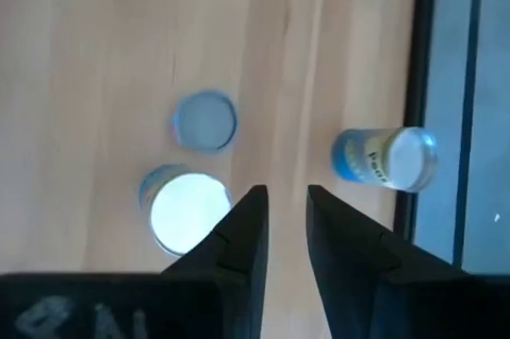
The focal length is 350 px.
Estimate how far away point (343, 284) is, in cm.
7.5
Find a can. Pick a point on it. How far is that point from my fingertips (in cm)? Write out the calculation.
Where the fingertips would meet: pixel (281, 204), depth ≈ 10.9 cm
Can: pixel (383, 157), depth ≈ 35.3 cm
Forward = object depth − fingertip depth = 35.3 − 10.9 = 24.4 cm
Right of the fingertips ≈ 12.9 cm
Down from the fingertips ≈ -0.6 cm
Total distance = √(forward² + right² + down²) = √(24.4² + 12.9² + (-0.6)²) = 27.6 cm
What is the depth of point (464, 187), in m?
1.742
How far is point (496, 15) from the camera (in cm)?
179.9
